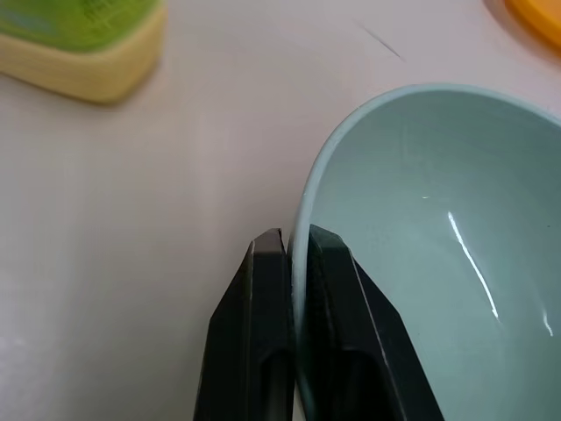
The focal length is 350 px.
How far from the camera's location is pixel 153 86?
160 millimetres

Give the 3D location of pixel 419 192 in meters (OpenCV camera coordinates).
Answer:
(0.057, -0.007, 0.136)

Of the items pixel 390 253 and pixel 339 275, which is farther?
pixel 390 253

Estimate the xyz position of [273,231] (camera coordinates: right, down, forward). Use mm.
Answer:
(0, 5, 82)

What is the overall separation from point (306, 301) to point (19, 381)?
0.326 feet

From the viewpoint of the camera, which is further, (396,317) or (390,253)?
(390,253)

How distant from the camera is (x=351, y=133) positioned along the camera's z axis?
91 mm

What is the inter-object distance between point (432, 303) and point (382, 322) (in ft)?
0.290

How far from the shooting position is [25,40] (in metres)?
0.120

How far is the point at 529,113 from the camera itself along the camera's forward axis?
11.6 centimetres

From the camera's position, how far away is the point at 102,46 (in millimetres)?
125

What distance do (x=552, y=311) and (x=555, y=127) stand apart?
0.074m

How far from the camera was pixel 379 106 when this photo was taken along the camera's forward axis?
0.094 metres

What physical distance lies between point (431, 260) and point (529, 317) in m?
0.046

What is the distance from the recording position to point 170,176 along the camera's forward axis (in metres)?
0.148

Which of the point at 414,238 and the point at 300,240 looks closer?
the point at 300,240

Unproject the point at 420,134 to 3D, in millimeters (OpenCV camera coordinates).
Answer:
(50, -26, 120)

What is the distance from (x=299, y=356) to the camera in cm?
6.9

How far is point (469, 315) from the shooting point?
0.140 m

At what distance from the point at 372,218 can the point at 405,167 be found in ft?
0.074

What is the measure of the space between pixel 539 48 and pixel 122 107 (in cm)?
29.7
